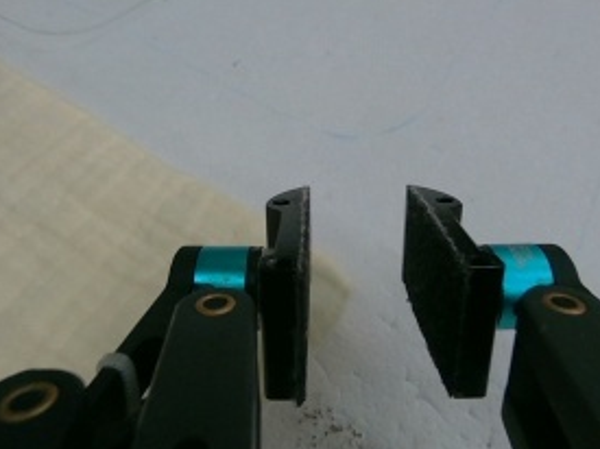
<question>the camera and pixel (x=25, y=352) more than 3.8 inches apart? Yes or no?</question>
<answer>Yes</answer>
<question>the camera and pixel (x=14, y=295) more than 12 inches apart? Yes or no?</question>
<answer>No</answer>
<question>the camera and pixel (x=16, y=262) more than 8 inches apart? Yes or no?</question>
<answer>No</answer>
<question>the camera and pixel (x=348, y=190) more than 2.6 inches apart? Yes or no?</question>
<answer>Yes</answer>
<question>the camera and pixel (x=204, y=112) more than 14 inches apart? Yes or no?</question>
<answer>No</answer>
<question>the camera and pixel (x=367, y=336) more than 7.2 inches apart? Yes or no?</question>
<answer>No</answer>
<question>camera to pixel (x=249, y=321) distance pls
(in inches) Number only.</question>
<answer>2.6</answer>
